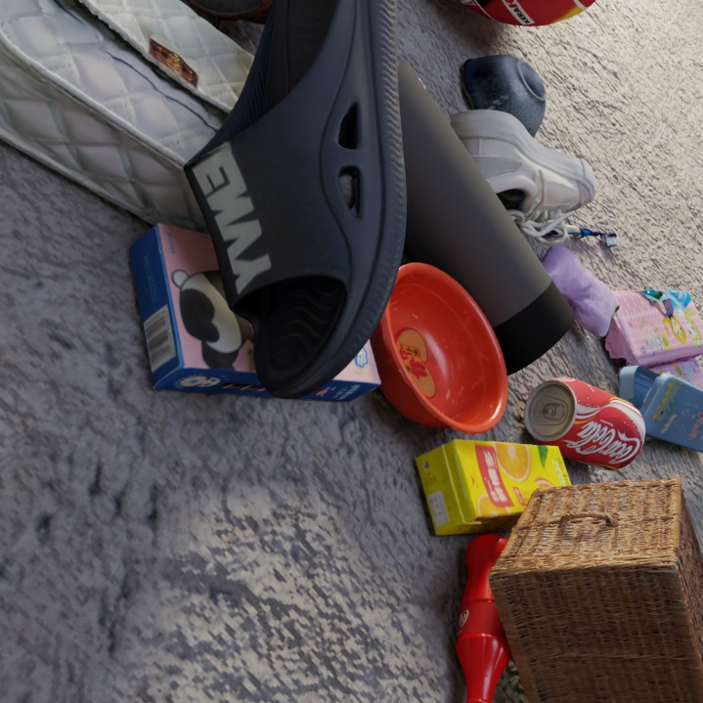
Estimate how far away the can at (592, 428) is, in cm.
75.7
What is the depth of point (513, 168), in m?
0.791
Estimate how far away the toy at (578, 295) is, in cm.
87.7
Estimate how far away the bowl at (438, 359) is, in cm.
63.8
